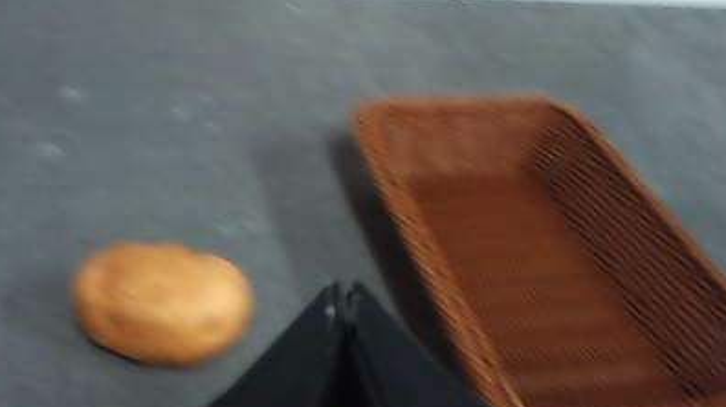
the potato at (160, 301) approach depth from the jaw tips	0.251 m
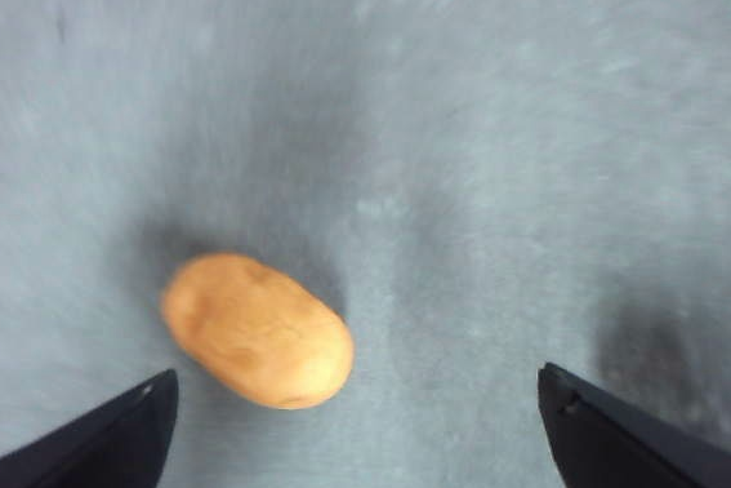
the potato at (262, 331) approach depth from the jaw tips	0.122 m
